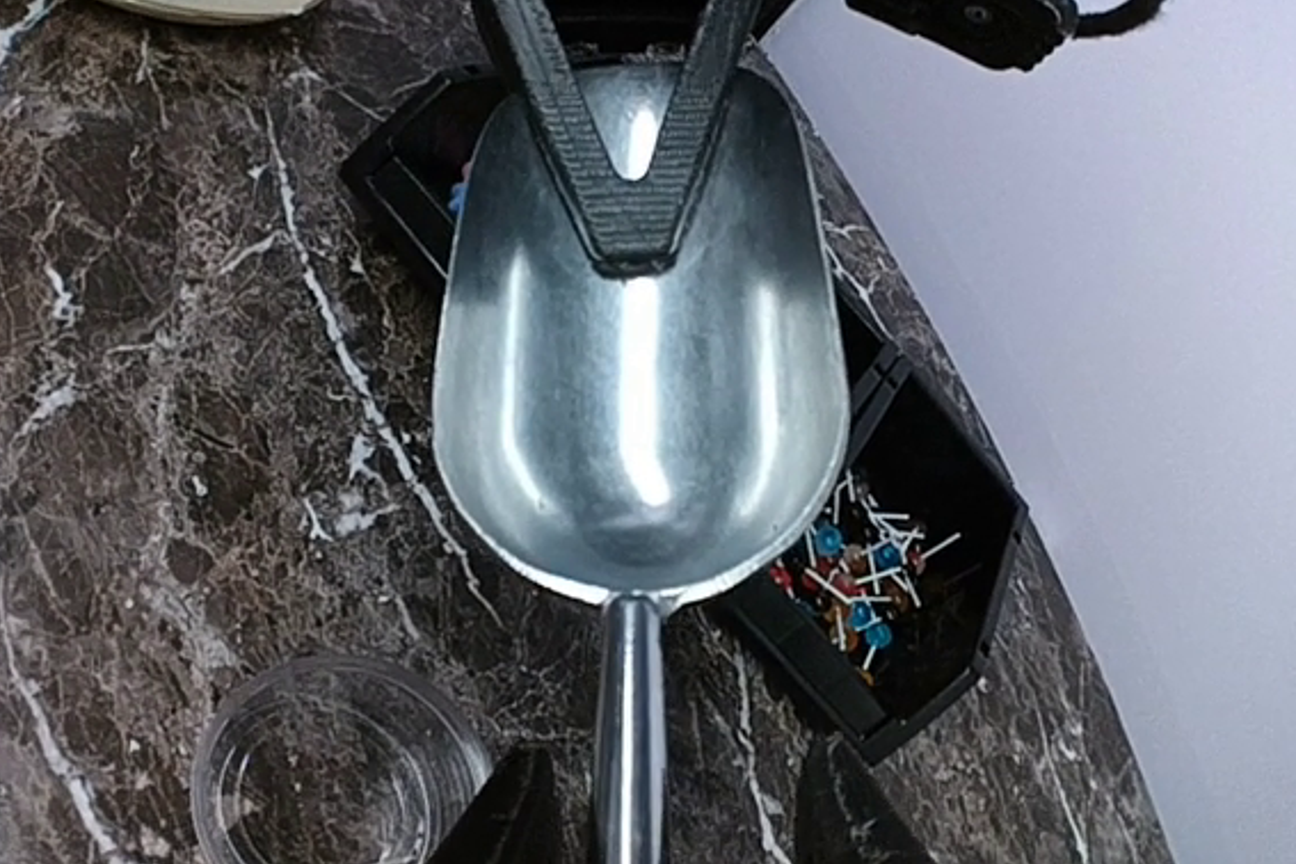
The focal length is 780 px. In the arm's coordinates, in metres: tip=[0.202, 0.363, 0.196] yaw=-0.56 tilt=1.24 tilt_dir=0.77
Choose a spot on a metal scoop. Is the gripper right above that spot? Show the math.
Metal scoop: at (638, 433)
Where the gripper would land: (349, 844)
Error right in the image ≈ -0.001 m
Error up in the image ≈ 0.063 m
Image right, in the arm's axes = (cos(yaw), sin(yaw)) = (cos(-0.56), sin(-0.56)) = (0.847, -0.531)
Image up, in the arm's axes = (-sin(yaw), cos(yaw)) = (0.531, 0.847)
Move = error right · image right + error up · image up = -0.001 · (0.847, -0.531) + 0.063 · (0.531, 0.847) = (0.033, 0.054) m
New position = tip + move = (0.202, 0.363) + (0.033, 0.054) = (0.235, 0.417) m
Length of the move = √(0.033² + 0.054²) = 0.063 m
Lined up (within 0.02 m)? 0.063 ≥ 0.02, so no
